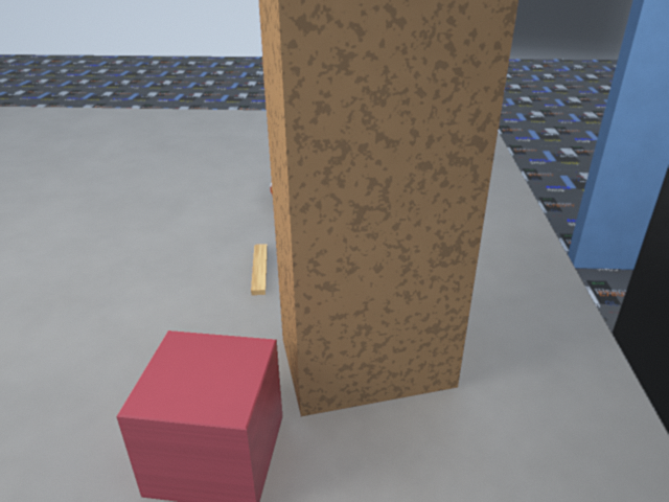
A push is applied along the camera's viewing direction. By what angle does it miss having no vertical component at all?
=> 32°
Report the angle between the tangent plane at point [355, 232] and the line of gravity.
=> 0°
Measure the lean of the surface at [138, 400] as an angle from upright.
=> 90°
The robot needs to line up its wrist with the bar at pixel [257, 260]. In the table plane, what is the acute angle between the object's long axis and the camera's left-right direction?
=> 85°
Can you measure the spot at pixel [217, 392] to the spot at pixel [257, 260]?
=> 7.8in
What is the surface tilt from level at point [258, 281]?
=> 0°
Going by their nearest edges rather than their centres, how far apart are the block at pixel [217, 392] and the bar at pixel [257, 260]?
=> 4.3in
